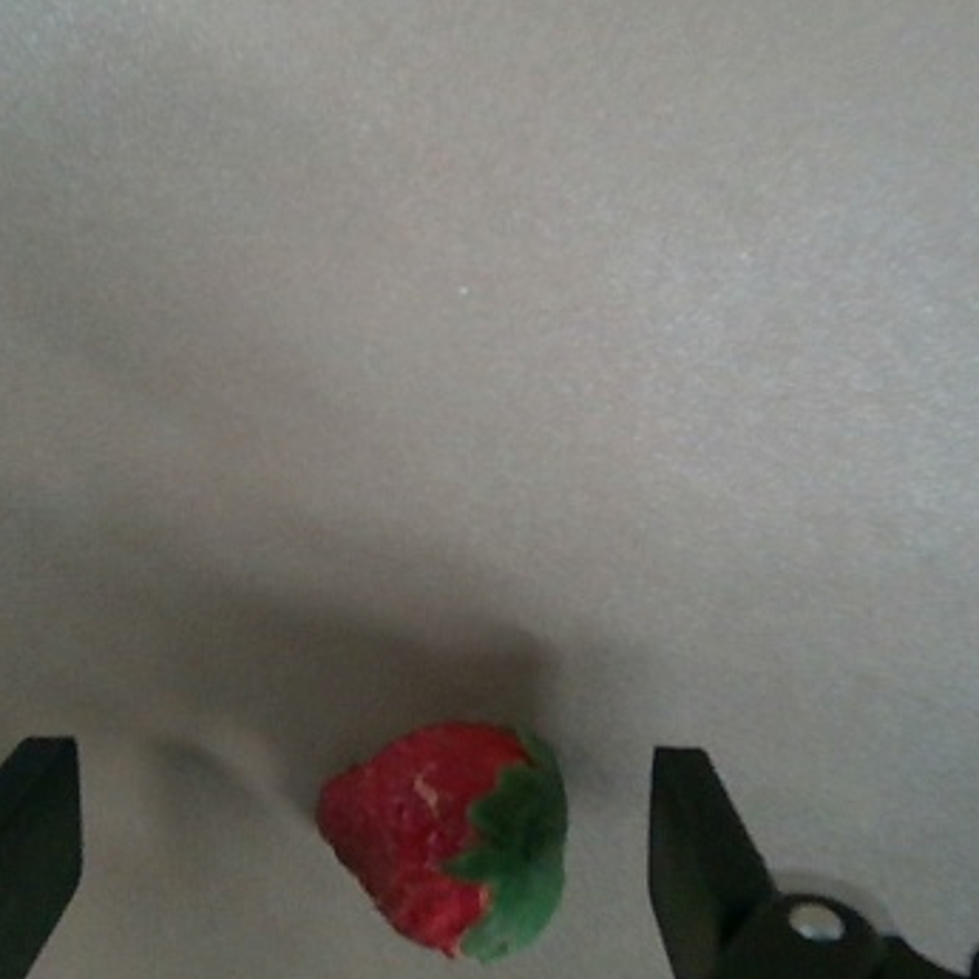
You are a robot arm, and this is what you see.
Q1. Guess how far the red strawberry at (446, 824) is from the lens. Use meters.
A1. 0.142

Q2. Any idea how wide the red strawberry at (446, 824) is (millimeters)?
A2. 29

